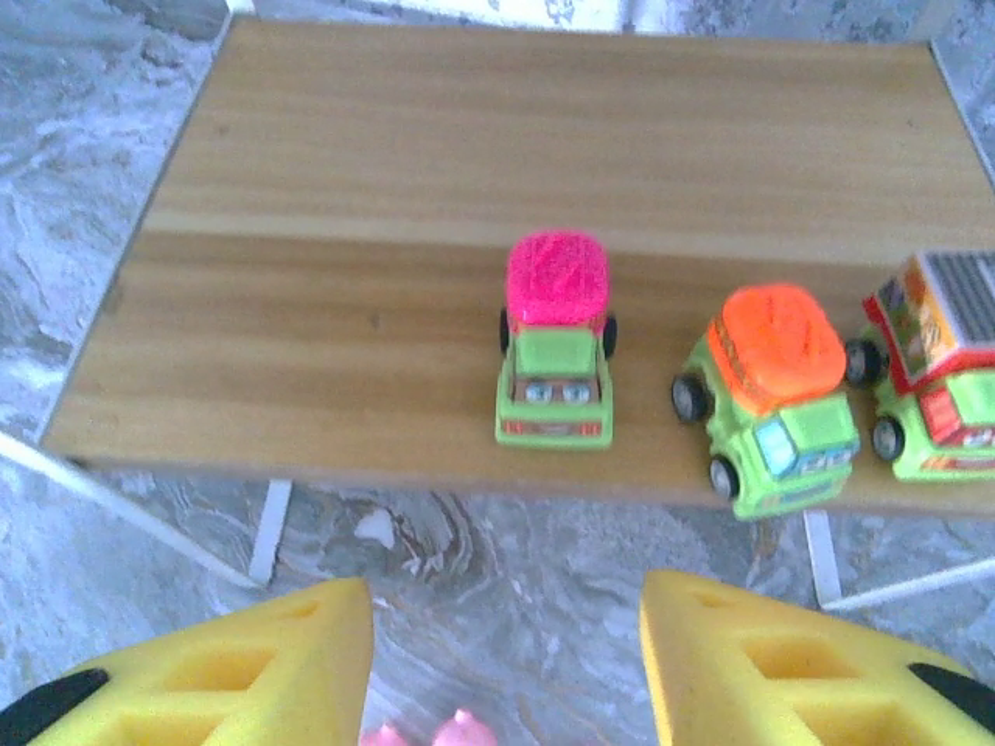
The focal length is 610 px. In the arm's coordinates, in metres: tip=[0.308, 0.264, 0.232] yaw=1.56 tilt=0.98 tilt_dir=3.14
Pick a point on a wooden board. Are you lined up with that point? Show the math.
Wooden board: pixel (299, 325)
Spot straight below the gripper: (513, 690)
Offset right in the image: about -0.061 m
Offset up in the image: about 0.088 m
Image right, in the arm's axes = (cos(yaw), sin(yaw)) = (cos(1.56), sin(1.56)) = (0.011, 1.000)
Image up, in the arm's axes = (-sin(yaw), cos(yaw)) = (-1.000, 0.011)
Move = offset right * image right + offset up * image up = -0.061 * (0.011, 1.000) + 0.088 * (-1.000, 0.011) = (-0.089, -0.060) m
New position = tip + move = (0.308, 0.264) + (-0.089, -0.060) = (0.219, 0.204) m
Length of the move = sqrt((-0.089)^2 + (-0.060)^2) = 0.107 m
Lined up (within 0.02 m)? 0.107 >= 0.02, so no
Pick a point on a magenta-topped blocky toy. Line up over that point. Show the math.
Magenta-topped blocky toy: pixel (557, 325)
Spot straight below the gripper: (513, 690)
Offset right in the image: about 0.012 m
Offset up in the image: about 0.067 m
Image right, in the arm's axes = (cos(yaw), sin(yaw)) = (cos(1.56), sin(1.56)) = (0.011, 1.000)
Image up, in the arm's axes = (-sin(yaw), cos(yaw)) = (-1.000, 0.011)
Move = offset right * image right + offset up * image up = 0.012 * (0.011, 1.000) + 0.067 * (-1.000, 0.011) = (-0.067, 0.013) m
New position = tip + move = (0.308, 0.264) + (-0.067, 0.013) = (0.241, 0.277) m
Length of the move = sqrt((-0.067)^2 + 0.013^2) = 0.068 m
Already lined up (within 0.02 m)? 0.068 >= 0.02, so no
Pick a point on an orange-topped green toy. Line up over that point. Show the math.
Orange-topped green toy: pixel (762, 373)
Spot straight below the gripper: (513, 690)
Offset right in the image: about 0.057 m
Offset up in the image: about 0.051 m
Image right, in the arm's axes = (cos(yaw), sin(yaw)) = (cos(1.56), sin(1.56)) = (0.011, 1.000)
Image up, in the arm's axes = (-sin(yaw), cos(yaw)) = (-1.000, 0.011)
Move = offset right * image right + offset up * image up = 0.057 * (0.011, 1.000) + 0.051 * (-1.000, 0.011) = (-0.050, 0.058) m
New position = tip + move = (0.308, 0.264) + (-0.050, 0.058) = (0.258, 0.322) m
Length of the move = sqrt((-0.050)^2 + 0.058^2) = 0.077 m
Already lined up (within 0.02 m)? 0.077 >= 0.02, so no
